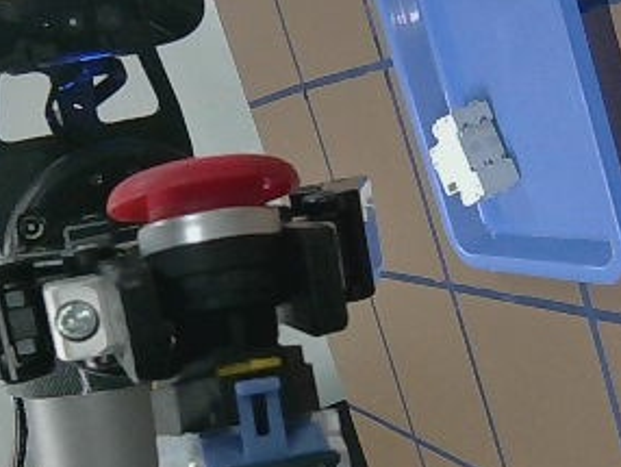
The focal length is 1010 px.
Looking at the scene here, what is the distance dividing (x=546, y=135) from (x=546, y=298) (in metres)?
0.16

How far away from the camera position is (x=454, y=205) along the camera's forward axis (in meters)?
0.94

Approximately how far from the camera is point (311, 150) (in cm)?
127.5

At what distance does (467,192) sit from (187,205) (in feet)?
2.29

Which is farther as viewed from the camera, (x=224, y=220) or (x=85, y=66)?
(x=85, y=66)

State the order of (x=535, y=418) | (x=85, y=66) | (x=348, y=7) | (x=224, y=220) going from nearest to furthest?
(x=224, y=220), (x=85, y=66), (x=535, y=418), (x=348, y=7)

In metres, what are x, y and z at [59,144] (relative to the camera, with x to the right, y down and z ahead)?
(-0.081, -0.029, 0.325)

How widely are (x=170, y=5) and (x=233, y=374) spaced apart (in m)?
0.18

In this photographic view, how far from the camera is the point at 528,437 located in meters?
1.00

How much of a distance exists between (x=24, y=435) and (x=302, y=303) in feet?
1.20

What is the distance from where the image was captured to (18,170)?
0.33 meters

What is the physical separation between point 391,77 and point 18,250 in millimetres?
741

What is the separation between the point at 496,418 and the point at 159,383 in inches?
35.50

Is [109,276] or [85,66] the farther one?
[85,66]

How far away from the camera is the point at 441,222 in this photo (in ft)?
3.13

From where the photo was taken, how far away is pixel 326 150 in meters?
1.23

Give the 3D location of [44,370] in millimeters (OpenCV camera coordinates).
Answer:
(-60, 31, 223)

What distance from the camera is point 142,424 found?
431 mm

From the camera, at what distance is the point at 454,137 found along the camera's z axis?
85.6 centimetres

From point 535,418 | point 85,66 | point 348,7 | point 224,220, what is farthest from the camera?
point 348,7

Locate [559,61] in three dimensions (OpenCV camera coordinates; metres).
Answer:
(0.179, -0.123, 0.754)

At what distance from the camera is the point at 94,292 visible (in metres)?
0.21

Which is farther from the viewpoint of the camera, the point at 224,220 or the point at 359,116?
the point at 359,116
